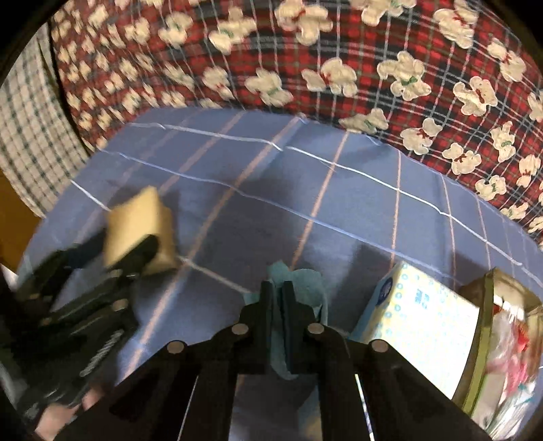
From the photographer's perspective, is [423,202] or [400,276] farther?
[423,202]

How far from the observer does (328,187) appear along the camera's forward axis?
225 millimetres

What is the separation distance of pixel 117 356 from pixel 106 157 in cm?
34.3

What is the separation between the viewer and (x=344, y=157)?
25.1cm

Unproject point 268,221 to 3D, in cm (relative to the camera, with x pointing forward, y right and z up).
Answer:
(20.1, -0.5, 1.1)

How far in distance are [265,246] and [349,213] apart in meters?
0.095

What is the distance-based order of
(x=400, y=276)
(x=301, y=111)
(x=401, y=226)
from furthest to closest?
1. (x=301, y=111)
2. (x=401, y=226)
3. (x=400, y=276)

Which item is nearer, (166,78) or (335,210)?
(335,210)

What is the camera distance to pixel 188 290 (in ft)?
0.537

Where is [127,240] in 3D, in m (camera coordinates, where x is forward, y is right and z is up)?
(0.133, -0.114, -0.005)

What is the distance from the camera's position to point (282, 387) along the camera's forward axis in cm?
12.5

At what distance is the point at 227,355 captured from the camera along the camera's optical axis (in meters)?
0.061

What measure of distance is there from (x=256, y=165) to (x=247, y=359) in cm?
21.8

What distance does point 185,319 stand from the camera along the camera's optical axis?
15.1 centimetres

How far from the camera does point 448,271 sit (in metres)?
0.169

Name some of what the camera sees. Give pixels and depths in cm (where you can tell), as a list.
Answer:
- blue checked sheet [339,210]: 20.9 cm
- dotted tissue pack [421,317]: 9.9 cm
- teal cloth [307,283]: 13.5 cm
- yellow sponge [136,226]: 13.7 cm
- bear-print red plaid blanket [339,51]

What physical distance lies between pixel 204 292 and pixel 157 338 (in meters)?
0.060

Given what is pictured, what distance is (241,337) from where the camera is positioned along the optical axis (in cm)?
7.1
